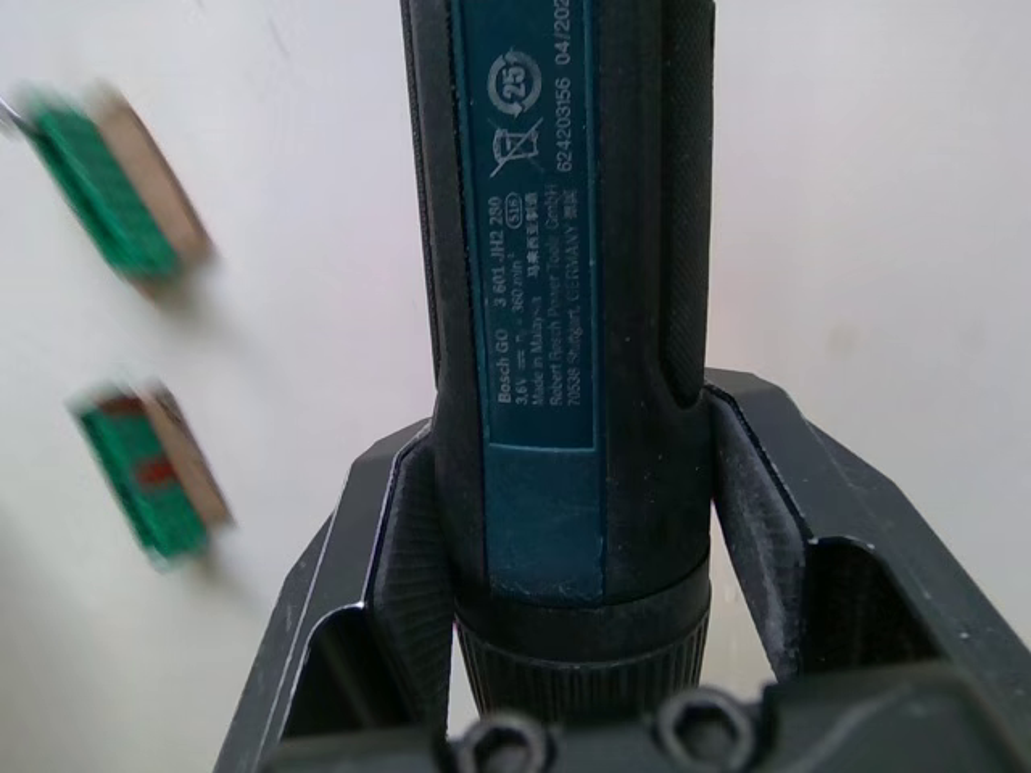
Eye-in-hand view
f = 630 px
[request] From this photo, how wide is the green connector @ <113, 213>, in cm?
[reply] 1.4 centimeters.
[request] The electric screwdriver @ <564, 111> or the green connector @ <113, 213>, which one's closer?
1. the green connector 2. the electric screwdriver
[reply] 2. the electric screwdriver
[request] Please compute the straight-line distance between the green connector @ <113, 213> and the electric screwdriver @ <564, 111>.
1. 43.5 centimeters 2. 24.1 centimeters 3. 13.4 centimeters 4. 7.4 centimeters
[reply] 3. 13.4 centimeters
